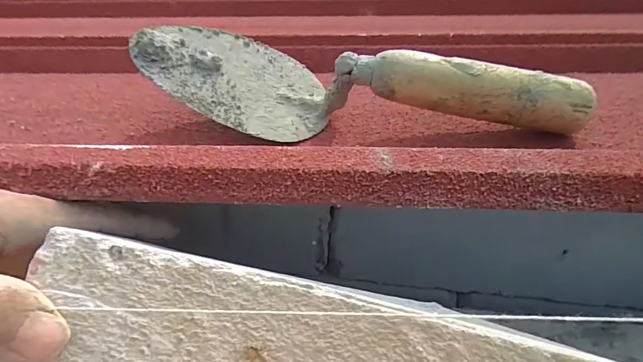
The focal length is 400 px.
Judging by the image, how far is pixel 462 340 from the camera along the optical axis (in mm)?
153

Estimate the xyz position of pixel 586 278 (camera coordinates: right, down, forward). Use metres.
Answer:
(0.218, 0.080, 0.331)

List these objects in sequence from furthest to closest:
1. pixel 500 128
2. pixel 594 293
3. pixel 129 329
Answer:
pixel 594 293, pixel 500 128, pixel 129 329

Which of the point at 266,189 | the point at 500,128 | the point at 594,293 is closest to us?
the point at 266,189

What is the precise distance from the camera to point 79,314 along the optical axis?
0.150 m

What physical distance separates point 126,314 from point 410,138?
19.0 centimetres

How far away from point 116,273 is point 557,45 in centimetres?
41.4

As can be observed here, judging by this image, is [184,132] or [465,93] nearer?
[465,93]

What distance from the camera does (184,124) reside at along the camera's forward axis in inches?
11.10

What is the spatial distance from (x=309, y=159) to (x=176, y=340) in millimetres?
90

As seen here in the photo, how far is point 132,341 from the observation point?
149 millimetres

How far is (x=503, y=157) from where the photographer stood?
180mm

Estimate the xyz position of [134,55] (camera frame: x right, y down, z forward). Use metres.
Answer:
(-0.116, -0.078, 0.250)

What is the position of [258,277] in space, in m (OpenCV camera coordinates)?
(-0.025, 0.038, 0.158)

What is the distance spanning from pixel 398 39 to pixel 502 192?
262 millimetres

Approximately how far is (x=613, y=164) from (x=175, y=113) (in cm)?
26.6

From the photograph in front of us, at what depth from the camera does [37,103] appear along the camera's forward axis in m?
0.317

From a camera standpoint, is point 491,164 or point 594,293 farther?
point 594,293

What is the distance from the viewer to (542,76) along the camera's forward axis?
0.241 metres

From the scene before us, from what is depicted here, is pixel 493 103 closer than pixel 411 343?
No

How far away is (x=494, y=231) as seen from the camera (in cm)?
34.3

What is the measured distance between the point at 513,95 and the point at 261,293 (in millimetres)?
184

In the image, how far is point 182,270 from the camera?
157 mm
